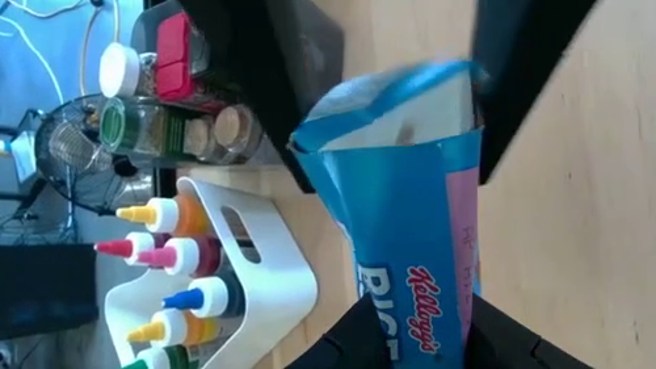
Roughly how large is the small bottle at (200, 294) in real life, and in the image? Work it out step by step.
True size ≈ 4.5 cm
Opposite edges: (175, 294), (243, 294)
Apparent size = 243 - 175 = 68 px
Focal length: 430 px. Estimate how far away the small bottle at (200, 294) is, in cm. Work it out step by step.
Distance from the camera = focal length * true size / apparent size = 430 * 4.5 / 68 = 28.5 cm
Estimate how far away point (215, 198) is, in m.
0.33
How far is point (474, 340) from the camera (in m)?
0.08
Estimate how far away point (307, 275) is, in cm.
35.3
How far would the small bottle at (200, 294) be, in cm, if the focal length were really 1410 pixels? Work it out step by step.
Distance from the camera = focal length * true size / apparent size = 1410 * 4.5 / 68 = 93.3 cm
